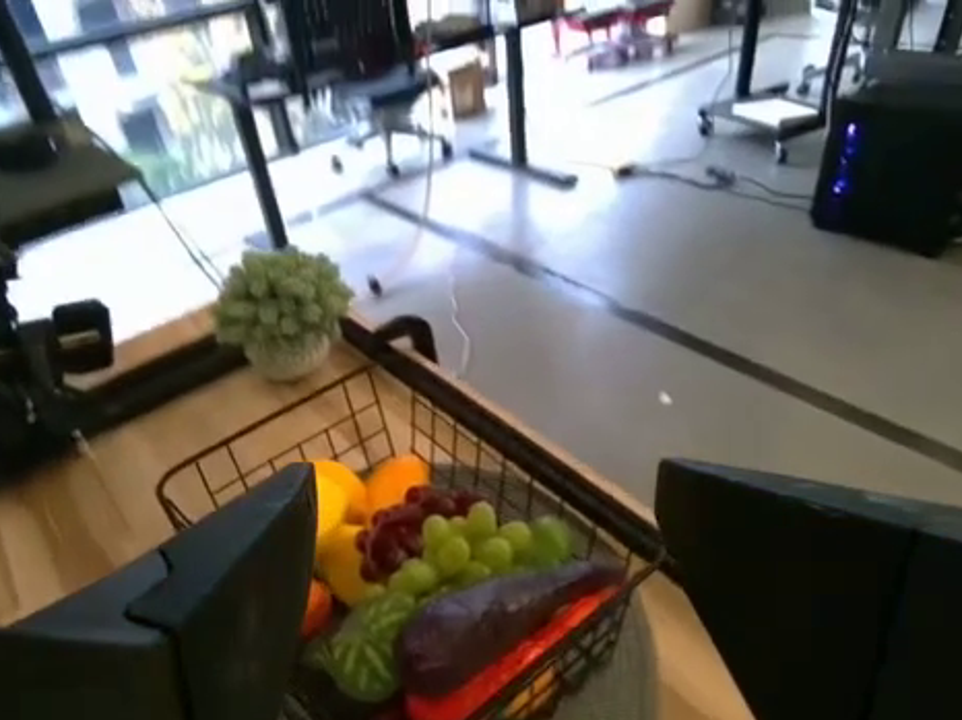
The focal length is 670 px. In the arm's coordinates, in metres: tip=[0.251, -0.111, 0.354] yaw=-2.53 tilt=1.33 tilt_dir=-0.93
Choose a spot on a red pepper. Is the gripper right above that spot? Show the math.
Red pepper: pixel (512, 669)
Where the gripper would land: below the picture
Offset right in the picture ≈ 0.002 m
Offset up in the picture ≈ 0.117 m
Picture right, in the arm's axes = (cos(yaw), sin(yaw)) = (cos(-2.53), sin(-2.53)) = (-0.819, -0.574)
Picture up, in the arm's axes = (-sin(yaw), cos(yaw)) = (0.574, -0.819)
Move = offset right * picture right + offset up * picture up = 0.002 * (-0.819, -0.574) + 0.117 * (0.574, -0.819) = (0.066, -0.097) m
Target = tip + move = (0.251, -0.111) + (0.066, -0.097) = (0.317, -0.208) m
Length of the move = sqrt(0.066^2 + (-0.097)^2) = 0.117 m
Lined up (within 0.02 m)? 0.117 >= 0.02, so no
